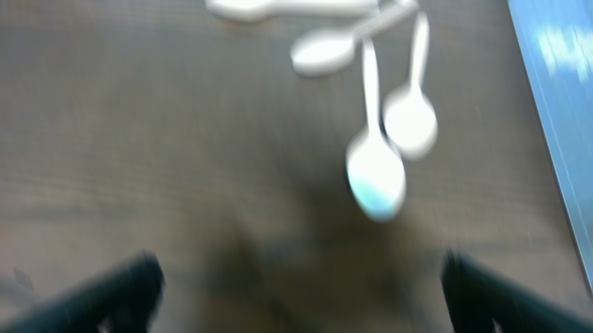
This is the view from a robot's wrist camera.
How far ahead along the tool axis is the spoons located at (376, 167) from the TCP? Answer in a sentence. The gripper's remaining advance to be level with the spoons located at (376, 167) is 112 mm.
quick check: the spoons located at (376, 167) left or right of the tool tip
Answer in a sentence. Relative to the end effector, the spoons located at (376, 167) falls on the right.
